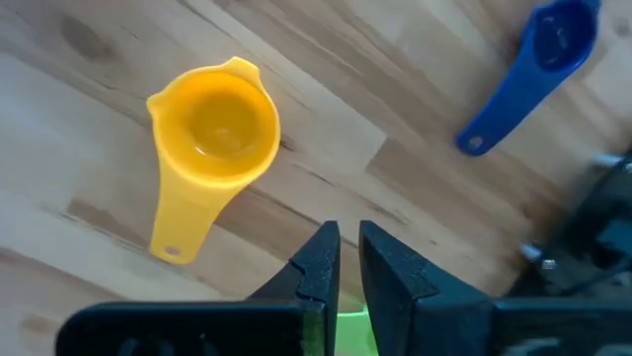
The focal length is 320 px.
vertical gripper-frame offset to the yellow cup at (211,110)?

2.4 centimeters up.

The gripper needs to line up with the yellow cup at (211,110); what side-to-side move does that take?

8.3 centimeters to the left.

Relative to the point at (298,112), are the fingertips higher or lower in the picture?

Lower.

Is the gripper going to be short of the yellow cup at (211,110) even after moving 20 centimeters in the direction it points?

No.

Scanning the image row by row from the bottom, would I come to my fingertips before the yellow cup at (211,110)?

Yes.

